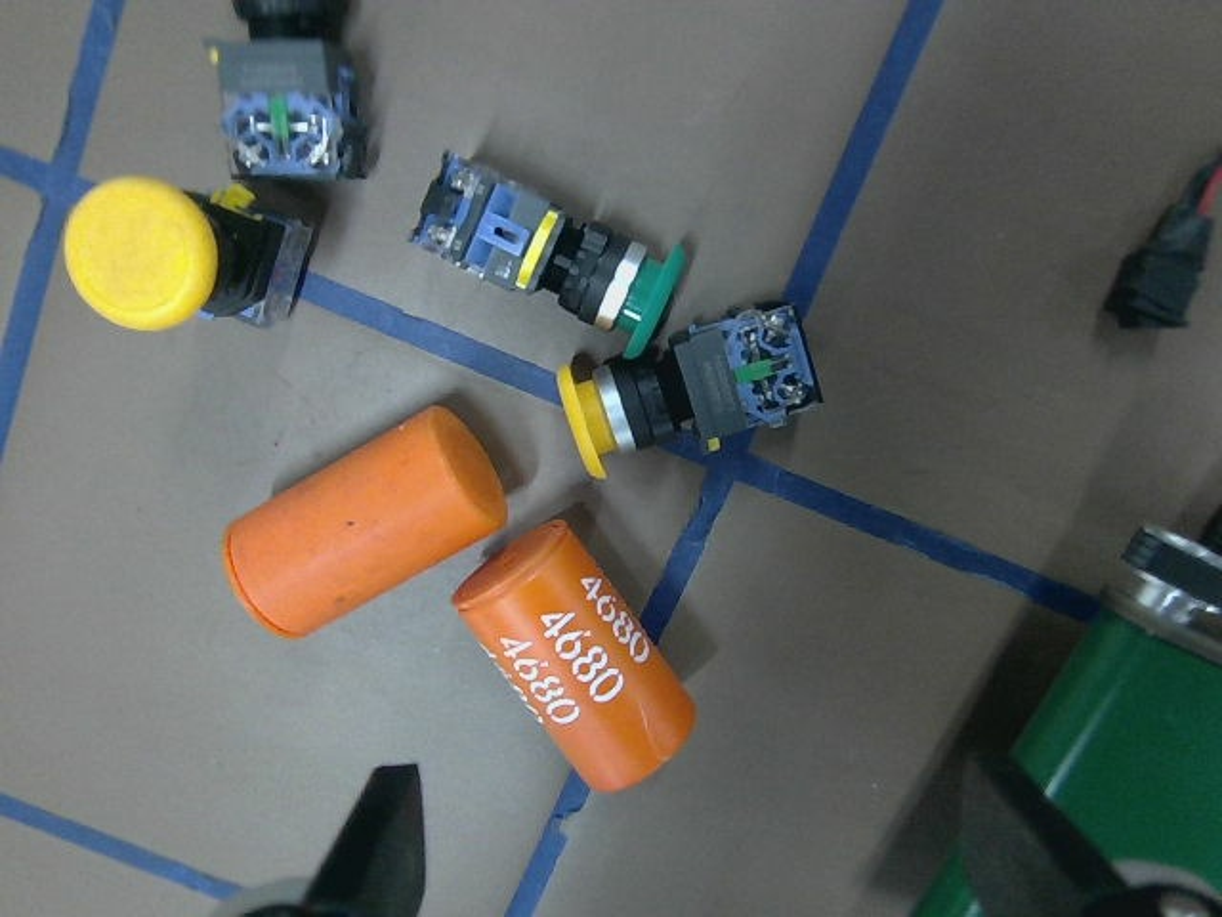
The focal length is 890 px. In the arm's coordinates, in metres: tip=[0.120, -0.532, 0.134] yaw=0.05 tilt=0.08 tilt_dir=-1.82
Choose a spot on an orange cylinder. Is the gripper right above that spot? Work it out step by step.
Orange cylinder: at (545, 612)
Going straight down, the gripper lands at: (664, 539)
Error right in the picture ~ -0.039 m
Error up in the picture ~ -0.011 m
Picture right, in the arm's axes = (cos(yaw), sin(yaw)) = (cos(0.05), sin(0.05)) = (0.999, 0.050)
Picture up, in the arm's axes = (-sin(yaw), cos(yaw)) = (-0.050, 0.999)
Move = error right * picture right + error up * picture up = -0.039 * (0.999, 0.050) + (-0.011) * (-0.050, 0.999) = (-0.038, -0.013) m
New position = tip + move = (0.120, -0.532) + (-0.038, -0.013) = (0.082, -0.545) m
Length of the move = sqrt((-0.038)**2 + (-0.013)**2) = 0.040 m
Lined up (within 0.02 m)? 0.040 >= 0.02, so no
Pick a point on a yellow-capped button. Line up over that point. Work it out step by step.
Yellow-capped button: at (138, 237)
Going straight down, the gripper lands at: (664, 539)
Error right in the picture ~ -0.132 m
Error up in the picture ~ 0.102 m
Picture right, in the arm's axes = (cos(yaw), sin(yaw)) = (cos(0.05), sin(0.05)) = (0.999, 0.050)
Picture up, in the arm's axes = (-sin(yaw), cos(yaw)) = (-0.050, 0.999)
Move = error right * picture right + error up * picture up = -0.132 * (0.999, 0.050) + 0.102 * (-0.050, 0.999) = (-0.137, 0.095) m
New position = tip + move = (0.120, -0.532) + (-0.137, 0.095) = (-0.017, -0.437) m
Length of the move = sqrt((-0.137)**2 + 0.095**2) = 0.167 m
Already lined up (within 0.02 m)? 0.167 >= 0.02, so no
